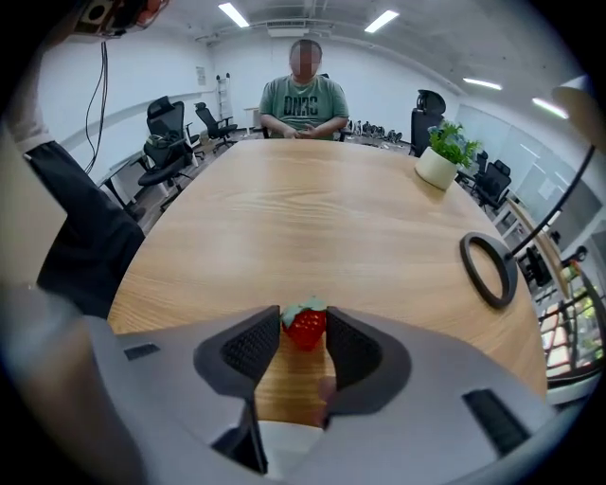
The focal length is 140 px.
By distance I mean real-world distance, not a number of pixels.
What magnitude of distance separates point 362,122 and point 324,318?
211.28 inches

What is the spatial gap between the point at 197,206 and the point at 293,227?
0.568 ft

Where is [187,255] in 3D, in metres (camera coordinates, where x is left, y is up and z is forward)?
(0.145, -0.020, 0.145)

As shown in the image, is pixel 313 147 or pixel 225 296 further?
pixel 313 147

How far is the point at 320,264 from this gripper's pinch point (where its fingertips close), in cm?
5.3

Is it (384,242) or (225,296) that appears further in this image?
(384,242)

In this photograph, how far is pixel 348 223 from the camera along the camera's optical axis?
18.6cm

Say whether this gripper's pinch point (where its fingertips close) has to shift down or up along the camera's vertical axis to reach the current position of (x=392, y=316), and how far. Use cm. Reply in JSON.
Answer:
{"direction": "down", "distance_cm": 2.1}

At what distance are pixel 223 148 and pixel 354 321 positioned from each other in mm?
3527

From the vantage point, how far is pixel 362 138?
11.436 ft

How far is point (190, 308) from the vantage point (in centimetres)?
10.9

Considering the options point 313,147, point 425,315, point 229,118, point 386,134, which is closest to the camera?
point 425,315

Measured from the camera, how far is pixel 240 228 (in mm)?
173

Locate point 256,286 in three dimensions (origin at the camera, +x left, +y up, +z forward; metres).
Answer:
(0.047, -0.046, 0.129)

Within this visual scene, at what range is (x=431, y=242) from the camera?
0.169m

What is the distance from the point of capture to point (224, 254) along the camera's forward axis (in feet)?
0.490

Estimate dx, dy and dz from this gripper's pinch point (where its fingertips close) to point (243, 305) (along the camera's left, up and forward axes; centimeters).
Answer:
(4.8, -0.8, 1.0)

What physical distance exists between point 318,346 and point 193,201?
0.283m

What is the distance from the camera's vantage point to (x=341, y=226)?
7.11 inches

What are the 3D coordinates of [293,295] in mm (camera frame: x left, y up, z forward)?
(11, -52, 126)

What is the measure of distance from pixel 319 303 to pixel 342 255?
68mm

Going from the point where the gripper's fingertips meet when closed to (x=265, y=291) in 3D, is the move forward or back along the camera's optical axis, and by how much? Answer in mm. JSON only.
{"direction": "forward", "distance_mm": 20}

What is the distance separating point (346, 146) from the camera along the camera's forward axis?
0.402 m

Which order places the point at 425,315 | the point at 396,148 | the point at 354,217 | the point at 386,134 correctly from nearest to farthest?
the point at 425,315, the point at 354,217, the point at 396,148, the point at 386,134

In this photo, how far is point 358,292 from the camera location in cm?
12.8

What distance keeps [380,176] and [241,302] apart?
1.122ft
